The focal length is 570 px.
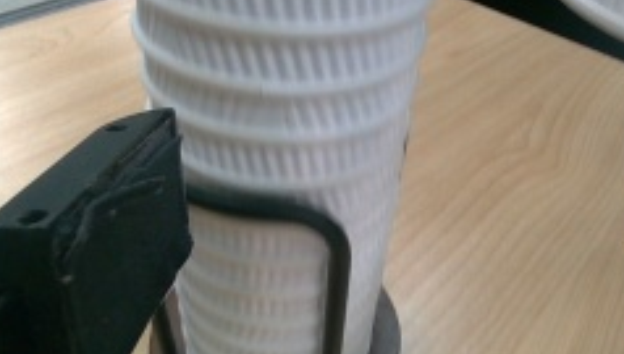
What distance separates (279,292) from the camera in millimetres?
178

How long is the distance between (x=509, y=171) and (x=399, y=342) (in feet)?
0.524

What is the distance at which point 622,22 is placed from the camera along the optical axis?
130mm

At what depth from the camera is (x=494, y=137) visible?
387 millimetres

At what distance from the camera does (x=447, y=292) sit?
287 mm

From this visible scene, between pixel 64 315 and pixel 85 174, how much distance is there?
0.061 ft

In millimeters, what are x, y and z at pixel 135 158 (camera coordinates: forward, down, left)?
(88, -3, 26)

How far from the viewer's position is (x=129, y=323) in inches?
3.43

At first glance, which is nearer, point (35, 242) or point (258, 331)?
point (35, 242)

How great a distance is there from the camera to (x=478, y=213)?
0.330m

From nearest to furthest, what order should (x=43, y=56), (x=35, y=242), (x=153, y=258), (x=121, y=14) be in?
(x=35, y=242), (x=153, y=258), (x=43, y=56), (x=121, y=14)

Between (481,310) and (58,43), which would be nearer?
(481,310)

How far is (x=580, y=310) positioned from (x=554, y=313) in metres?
0.015

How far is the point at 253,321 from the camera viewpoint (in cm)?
18.9

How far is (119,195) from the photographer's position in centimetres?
8.2

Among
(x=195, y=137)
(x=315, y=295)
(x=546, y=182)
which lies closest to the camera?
(x=195, y=137)

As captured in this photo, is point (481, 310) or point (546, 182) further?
point (546, 182)

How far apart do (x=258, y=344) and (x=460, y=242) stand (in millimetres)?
155

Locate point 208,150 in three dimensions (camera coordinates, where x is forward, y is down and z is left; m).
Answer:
(0.146, -0.007, 0.025)

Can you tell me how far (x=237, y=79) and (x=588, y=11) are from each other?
9.0cm

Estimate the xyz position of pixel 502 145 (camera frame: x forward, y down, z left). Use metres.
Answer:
(0.381, -0.022, -0.132)

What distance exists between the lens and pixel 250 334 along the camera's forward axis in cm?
19.3

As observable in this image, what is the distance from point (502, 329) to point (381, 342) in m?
0.065
